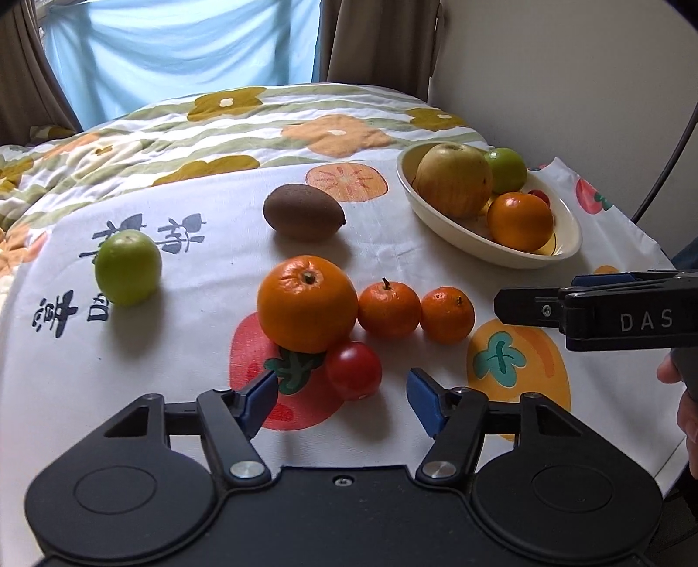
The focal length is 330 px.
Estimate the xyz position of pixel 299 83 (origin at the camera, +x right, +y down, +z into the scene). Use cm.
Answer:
(-21.6, -106.1, 130.3)

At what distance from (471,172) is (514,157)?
10.5cm

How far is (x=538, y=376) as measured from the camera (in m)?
0.193

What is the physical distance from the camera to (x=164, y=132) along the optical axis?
2.631 feet

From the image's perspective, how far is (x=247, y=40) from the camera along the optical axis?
3.460ft

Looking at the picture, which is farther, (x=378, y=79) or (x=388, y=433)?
(x=378, y=79)

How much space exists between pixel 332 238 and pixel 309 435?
0.509ft

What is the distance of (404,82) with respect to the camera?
1261 mm

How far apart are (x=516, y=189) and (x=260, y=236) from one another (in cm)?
27.2

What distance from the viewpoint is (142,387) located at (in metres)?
0.166

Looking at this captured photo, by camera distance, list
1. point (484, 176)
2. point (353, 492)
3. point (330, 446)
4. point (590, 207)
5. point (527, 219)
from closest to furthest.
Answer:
1. point (353, 492)
2. point (330, 446)
3. point (527, 219)
4. point (484, 176)
5. point (590, 207)

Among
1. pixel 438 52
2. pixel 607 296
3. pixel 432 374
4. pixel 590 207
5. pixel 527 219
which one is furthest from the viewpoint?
pixel 438 52

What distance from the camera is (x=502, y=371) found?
194mm

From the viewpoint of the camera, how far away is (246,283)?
0.731ft

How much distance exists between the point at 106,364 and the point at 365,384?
0.168 metres

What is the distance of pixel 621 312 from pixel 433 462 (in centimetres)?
9.0

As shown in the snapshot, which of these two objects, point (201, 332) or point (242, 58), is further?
point (242, 58)

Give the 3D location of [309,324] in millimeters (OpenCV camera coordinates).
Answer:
(-17, 11, 168)

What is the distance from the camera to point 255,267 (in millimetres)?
233

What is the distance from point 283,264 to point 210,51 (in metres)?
1.493

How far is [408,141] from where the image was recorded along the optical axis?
0.812 m

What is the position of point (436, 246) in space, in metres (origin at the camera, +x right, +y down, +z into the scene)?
(0.078, -0.048, 0.264)

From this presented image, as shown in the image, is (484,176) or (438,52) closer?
(484,176)
